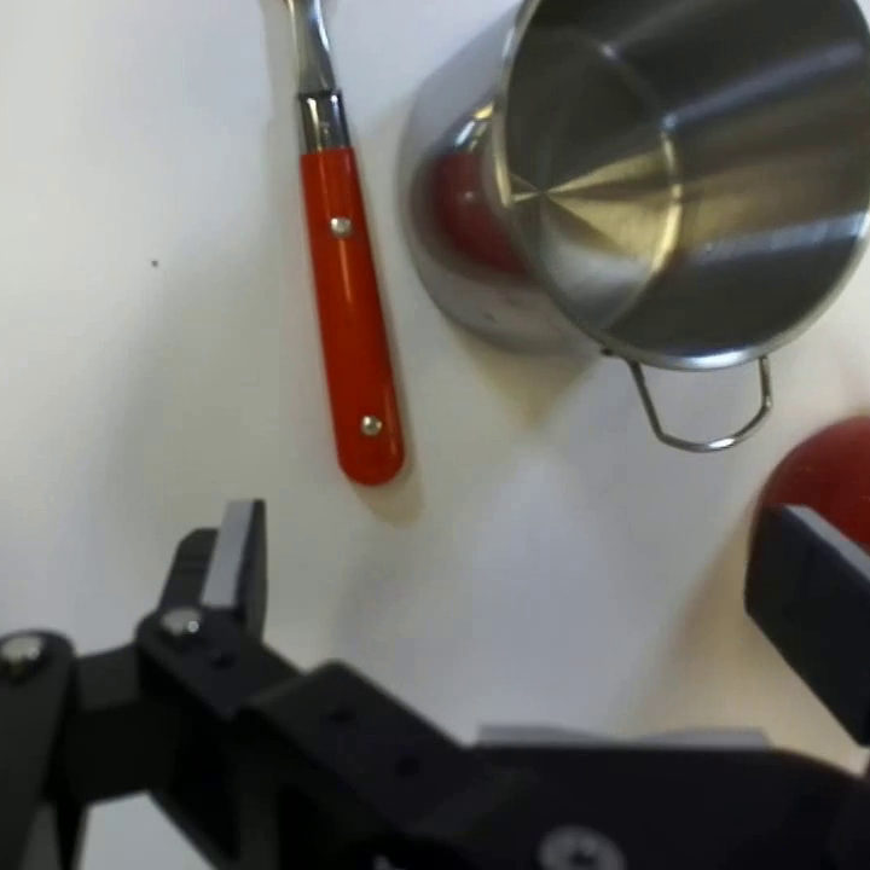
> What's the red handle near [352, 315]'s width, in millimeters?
Approx. 16 mm
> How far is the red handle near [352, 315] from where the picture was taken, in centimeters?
Approx. 22.4 cm
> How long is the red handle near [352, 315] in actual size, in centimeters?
Approx. 8.6 cm
